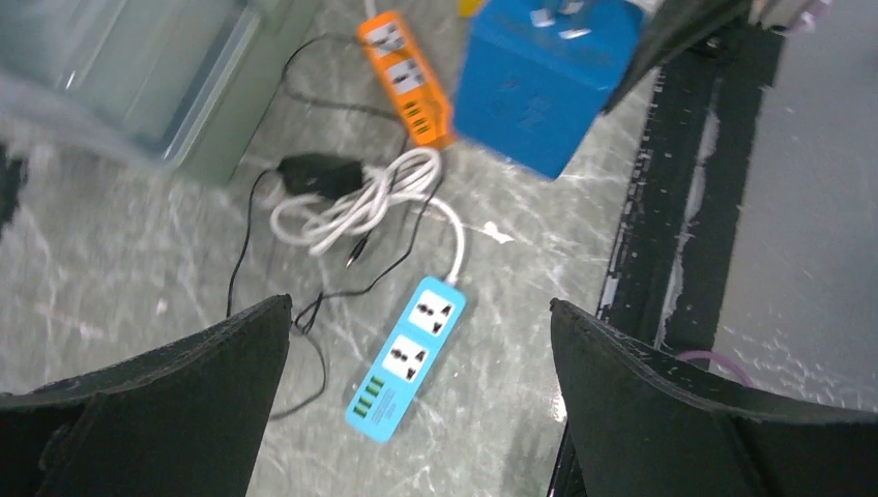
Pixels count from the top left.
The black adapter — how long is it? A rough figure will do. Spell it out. ninety-one millimetres
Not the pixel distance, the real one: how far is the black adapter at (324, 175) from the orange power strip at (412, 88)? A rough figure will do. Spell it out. one hundred thirty-nine millimetres
